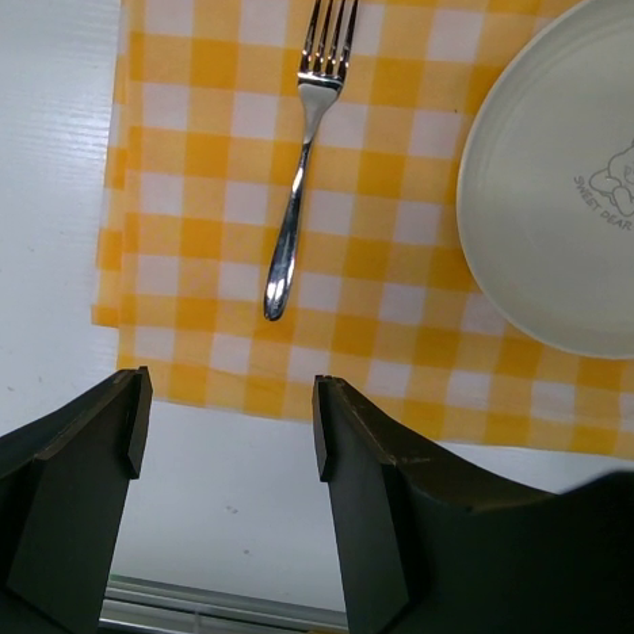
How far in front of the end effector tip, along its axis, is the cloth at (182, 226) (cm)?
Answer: Along the tool axis, the cloth at (182, 226) sits beyond the tool tip by 18cm.
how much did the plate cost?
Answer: i can't tell the plate's price from a photo.
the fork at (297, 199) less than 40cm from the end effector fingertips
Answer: Yes
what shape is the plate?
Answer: it looks round, though part of it is out of view.
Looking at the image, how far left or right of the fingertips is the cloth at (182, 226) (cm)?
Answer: Measured sideways from the fingers, the position of the cloth at (182, 226) is 4cm left.
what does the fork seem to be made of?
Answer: shiny metal, probably stainless steel
